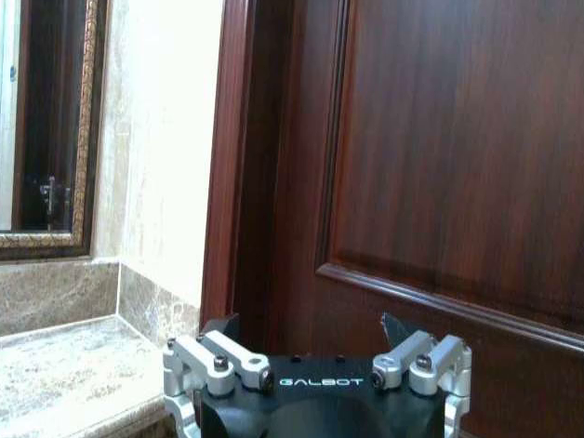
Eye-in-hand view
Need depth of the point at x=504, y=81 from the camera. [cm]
41.3 centimetres.
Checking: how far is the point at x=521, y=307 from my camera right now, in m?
The depth is 0.395 metres.
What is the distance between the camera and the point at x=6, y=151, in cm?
150.2 centimetres, roughly.
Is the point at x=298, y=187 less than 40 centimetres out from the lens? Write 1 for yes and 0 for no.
0
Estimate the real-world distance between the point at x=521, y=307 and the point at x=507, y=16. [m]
Looks like 0.298 metres.
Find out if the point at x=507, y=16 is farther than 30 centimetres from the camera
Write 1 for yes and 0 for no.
1
